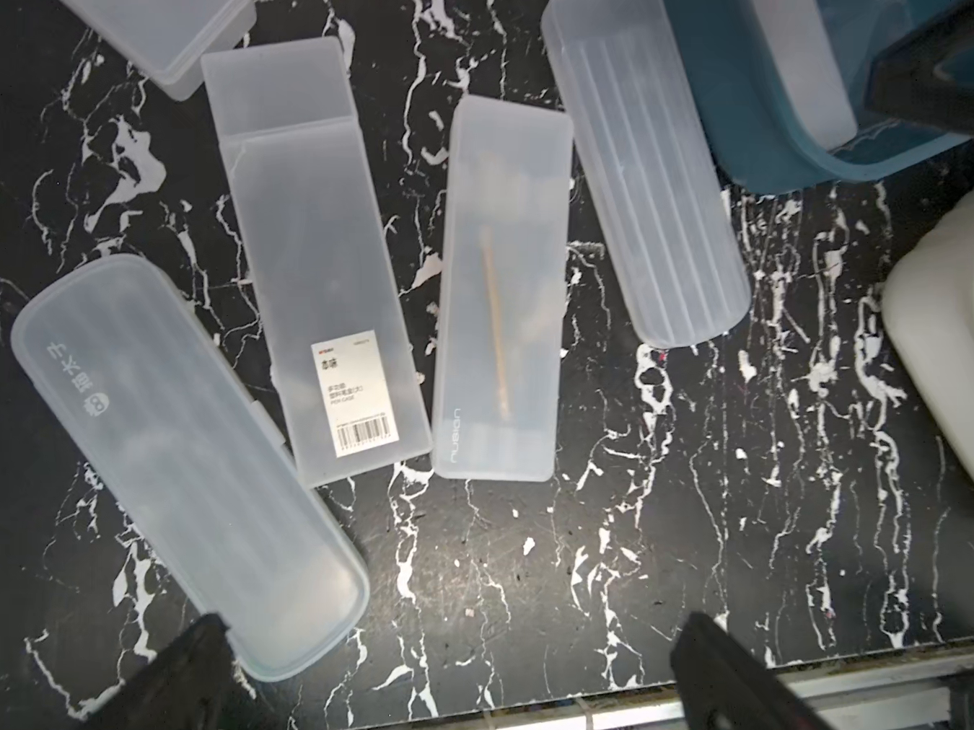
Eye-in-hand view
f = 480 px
<question>Pulling the logo case at (184, 461) toward the side edge of the photo it's farthest from: left or right?</question>
<answer>Right.</answer>
<question>Suppose the barcode case at (316, 265) gets flicked horizontally so it crosses the whole picture before leaving. Does it go left or right?</question>
<answer>Right.</answer>
